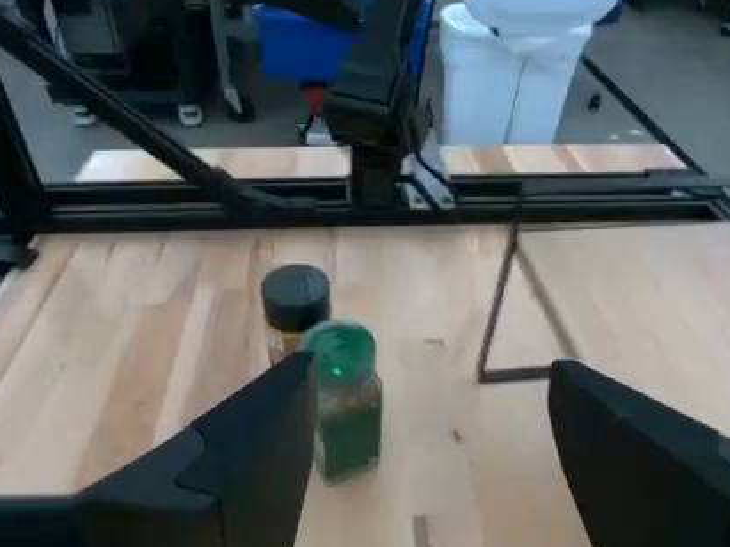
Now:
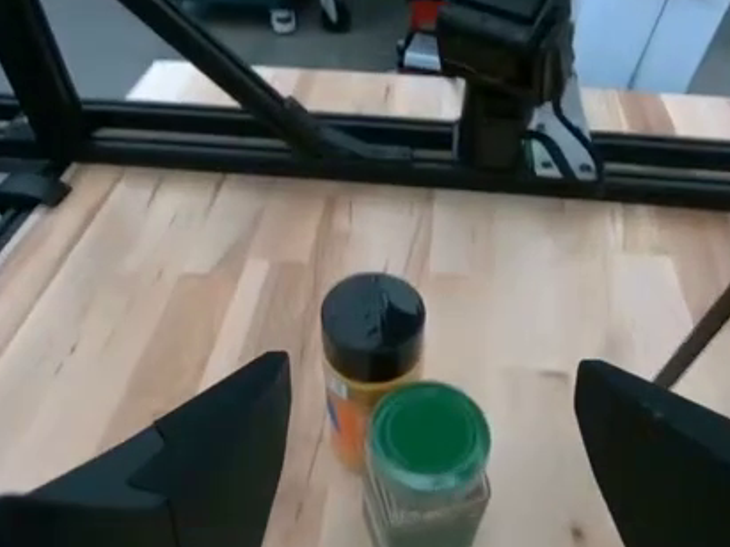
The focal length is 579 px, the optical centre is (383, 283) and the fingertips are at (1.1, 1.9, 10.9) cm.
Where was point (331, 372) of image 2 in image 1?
[271, 332]
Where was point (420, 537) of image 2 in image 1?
[341, 423]
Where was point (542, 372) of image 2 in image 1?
[424, 340]
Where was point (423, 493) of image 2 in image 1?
[338, 381]
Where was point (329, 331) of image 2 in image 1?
[269, 301]
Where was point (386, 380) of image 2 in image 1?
[310, 326]
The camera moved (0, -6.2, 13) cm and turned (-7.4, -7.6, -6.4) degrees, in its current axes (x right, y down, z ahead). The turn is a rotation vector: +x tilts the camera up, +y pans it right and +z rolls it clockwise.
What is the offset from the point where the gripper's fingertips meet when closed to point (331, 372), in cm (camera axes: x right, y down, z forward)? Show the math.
Same point in image 1: (271, 332)
Lens distortion: small
Without the rotation = (271, 332) rotated by (7.4, 7.6, 6.4) degrees = (349, 249)
Disparity in y = 249 - 372 = -123 px
Pixels from centre = 249 - 283 = -34 px
Depth = (focal length * move down - pixels from centre * move ahead) / disparity = (579 * (-6.2) - (-34) * 13) / (-123) = (-3589.8 - (-442)) / (-123) = -3147.8 / (-123) = 25.6 cm
Right of the camera = (x - centre x) * depth / focal length = (331 - 383) * 25.6 / 579 = -2.3 cm
Down from the camera = (y - centre y) * depth / focal length = (372 - 283) * 25.6 / 579 = 3.9 cm
Offset = (right, down, depth) - fingertips = (-2.3, 3.9, 25.6) - (1.1, 1.9, 10.9) = (-3.4, 2.0, 14.7) cm
If I closed now, would that point be between the fingertips? no
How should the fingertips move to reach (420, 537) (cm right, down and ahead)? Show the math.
Same point in image 1: (341, 423)
Lens distortion: small
Without the rotation = (341, 423) rotated by (7.4, 7.6, 6.4) degrees = (407, 345)
Disparity in y = 345 - 537 = -192 px
Pixels from centre = 345 - 283 = 62 px
Depth = (focal length * move down - pixels from centre * move ahead) / disparity = (579 * (-6.2) - 62 * 13) / (-192) = (-3589.8 - 806) / (-192) = -4395.8 / (-192) = 22.9 cm
Right of the camera = (x - centre x) * depth / focal length = (420 - 383) * 22.9 / 579 = 1.5 cm
Down from the camera = (y - centre y) * depth / focal length = (537 - 283) * 22.9 / 579 = 10.0 cm
Offset = (right, down, depth) - fingertips = (1.5, 10.0, 22.9) - (1.1, 1.9, 10.9) = (0.4, 8.1, 12.0) cm
If I closed now, would that point be between the fingertips? no
